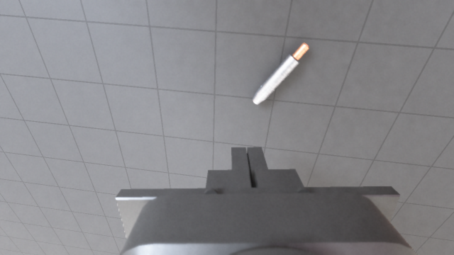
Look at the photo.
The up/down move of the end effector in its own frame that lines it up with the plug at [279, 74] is 41 mm up.
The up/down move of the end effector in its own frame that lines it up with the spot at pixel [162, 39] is 63 mm up.
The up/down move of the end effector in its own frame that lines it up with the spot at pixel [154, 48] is 57 mm up.
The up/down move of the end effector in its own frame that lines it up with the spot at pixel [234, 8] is 82 mm up.
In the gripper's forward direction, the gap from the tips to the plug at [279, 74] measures 36 mm.
